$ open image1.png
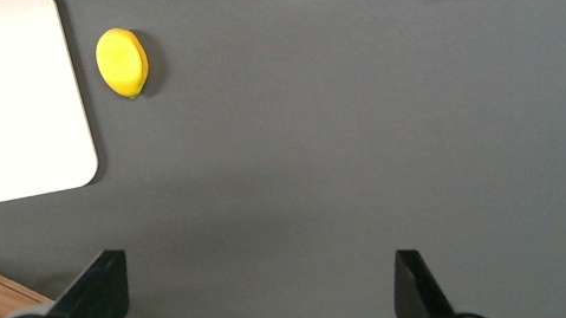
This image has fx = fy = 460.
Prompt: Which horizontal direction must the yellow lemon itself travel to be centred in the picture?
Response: right

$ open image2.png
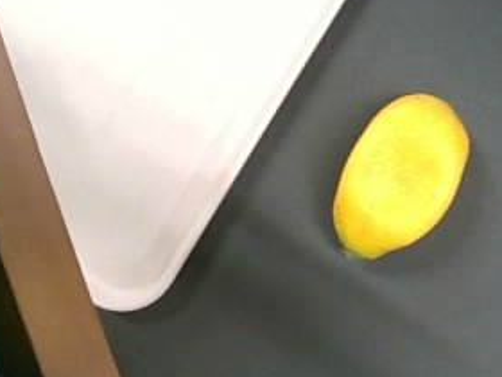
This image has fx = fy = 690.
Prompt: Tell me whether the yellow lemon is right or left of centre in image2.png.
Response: right

